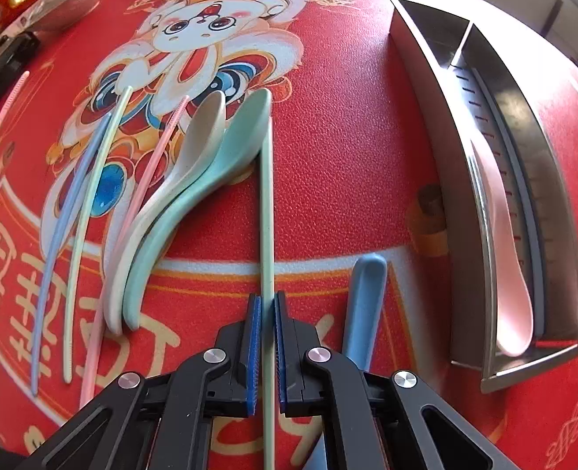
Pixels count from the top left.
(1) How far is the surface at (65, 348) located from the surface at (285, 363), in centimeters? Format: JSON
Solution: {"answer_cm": 14.6}
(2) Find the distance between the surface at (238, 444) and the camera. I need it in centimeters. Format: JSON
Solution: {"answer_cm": 10.7}
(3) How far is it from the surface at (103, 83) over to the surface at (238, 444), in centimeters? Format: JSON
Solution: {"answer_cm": 30.3}
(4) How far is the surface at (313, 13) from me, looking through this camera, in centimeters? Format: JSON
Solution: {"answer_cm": 20.0}
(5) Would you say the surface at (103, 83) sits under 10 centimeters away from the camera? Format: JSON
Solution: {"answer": false}
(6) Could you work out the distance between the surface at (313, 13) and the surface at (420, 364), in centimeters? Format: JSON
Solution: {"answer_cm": 29.5}
